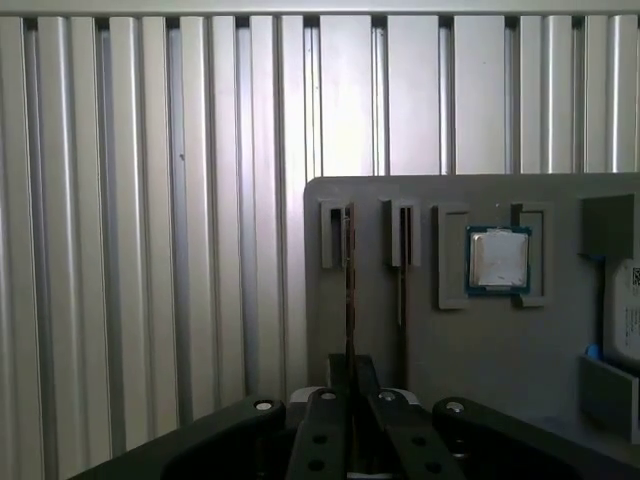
In camera coordinates, pixel [502, 199] has a depth of 222 mm.
Pixel [59, 239] is at a depth of 224 mm.
The 3D distance between pixel [88, 249] and pixel [107, 58] comes to 110 mm.
Seen from the camera, pixel [11, 165] lies at a depth of 222 mm.
The distance between the camera and pixel [405, 206] comes out to 202 mm.
In camera coordinates, pixel [107, 58] has a depth of 224 mm.
